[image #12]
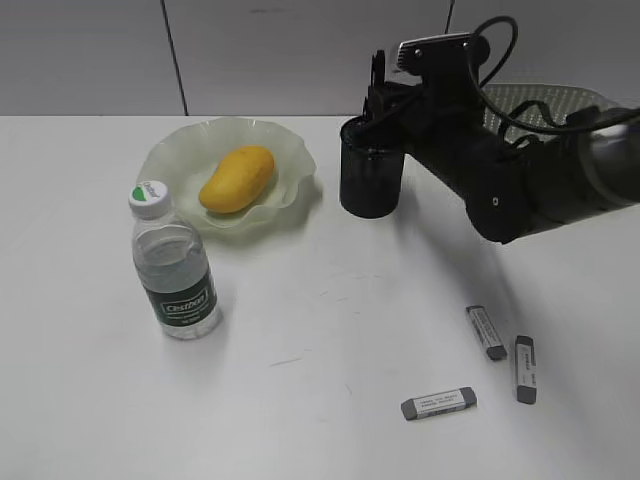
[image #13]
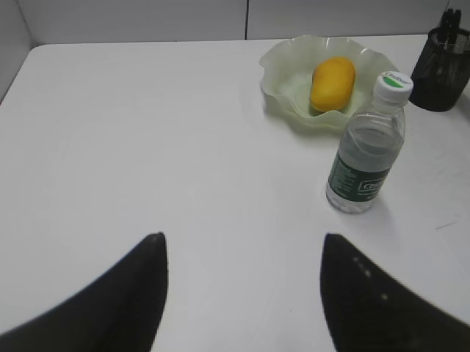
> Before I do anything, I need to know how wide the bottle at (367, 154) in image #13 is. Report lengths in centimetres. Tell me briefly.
Approximately 5.8 centimeters.
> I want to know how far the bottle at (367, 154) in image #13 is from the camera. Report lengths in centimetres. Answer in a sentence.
I'd estimate 35.8 centimeters.
